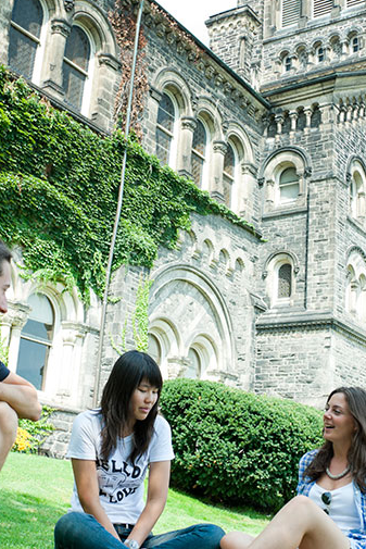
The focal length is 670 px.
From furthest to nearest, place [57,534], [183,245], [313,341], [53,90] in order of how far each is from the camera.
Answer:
1. [313,341]
2. [183,245]
3. [53,90]
4. [57,534]

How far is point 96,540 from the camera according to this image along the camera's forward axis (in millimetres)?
3633

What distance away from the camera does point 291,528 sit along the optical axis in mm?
3616

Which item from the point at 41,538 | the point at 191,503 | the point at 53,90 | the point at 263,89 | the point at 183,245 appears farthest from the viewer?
the point at 263,89

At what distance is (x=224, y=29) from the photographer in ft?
89.6

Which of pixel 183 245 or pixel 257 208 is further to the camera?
pixel 257 208

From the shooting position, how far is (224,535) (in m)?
4.05

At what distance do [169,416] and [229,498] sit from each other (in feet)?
6.44

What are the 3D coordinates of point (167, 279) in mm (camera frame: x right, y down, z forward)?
(-381, 141, 16396)

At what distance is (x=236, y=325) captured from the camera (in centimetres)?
1855

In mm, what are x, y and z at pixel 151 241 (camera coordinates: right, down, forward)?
(-741, -748, 15581)

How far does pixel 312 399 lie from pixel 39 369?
29.1 feet

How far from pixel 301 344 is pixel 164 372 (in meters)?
5.61

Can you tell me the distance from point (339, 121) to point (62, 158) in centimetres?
1201

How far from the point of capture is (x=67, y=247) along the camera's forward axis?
45.3 feet

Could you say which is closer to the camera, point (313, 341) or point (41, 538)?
point (41, 538)

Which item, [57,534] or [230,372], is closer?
[57,534]

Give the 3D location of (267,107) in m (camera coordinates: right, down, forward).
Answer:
(2.66, -5.28, 21.58)

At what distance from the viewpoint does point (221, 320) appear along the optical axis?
59.2ft

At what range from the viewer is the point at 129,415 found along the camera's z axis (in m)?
4.12

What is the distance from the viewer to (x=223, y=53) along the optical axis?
88.3ft

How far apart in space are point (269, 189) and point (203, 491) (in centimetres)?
1235

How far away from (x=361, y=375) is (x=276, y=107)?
932 cm
